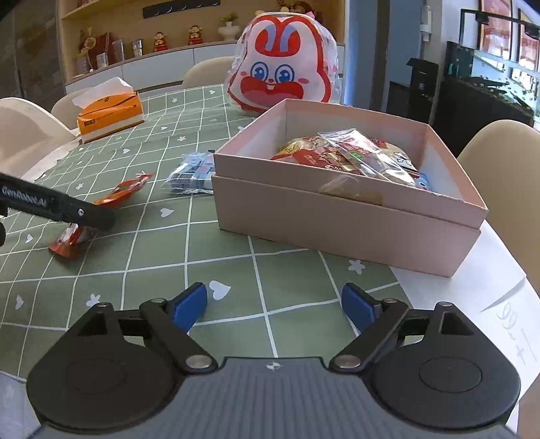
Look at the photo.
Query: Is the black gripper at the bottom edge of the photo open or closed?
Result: It is open, with its two jaws spread apart.
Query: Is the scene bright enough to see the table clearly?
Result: Yes, it is well lit.
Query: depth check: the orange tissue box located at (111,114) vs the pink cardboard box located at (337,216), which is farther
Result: orange tissue box
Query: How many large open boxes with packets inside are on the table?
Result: There is one large open box with packets inside.
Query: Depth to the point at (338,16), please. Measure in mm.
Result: 1030
